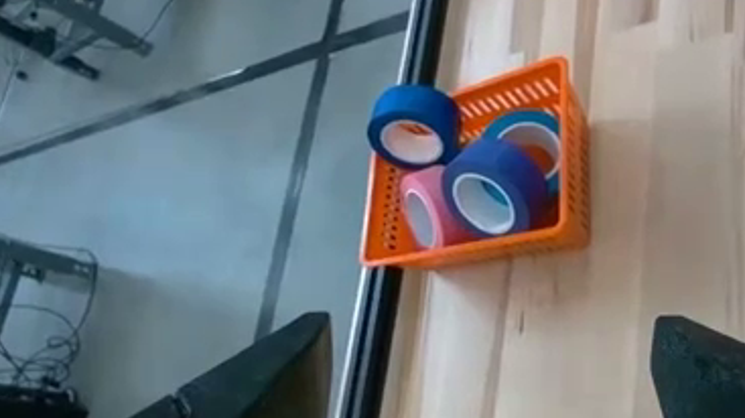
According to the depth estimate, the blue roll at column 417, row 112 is 41.9 cm from the camera.
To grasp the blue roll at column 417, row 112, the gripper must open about 5.9 cm.
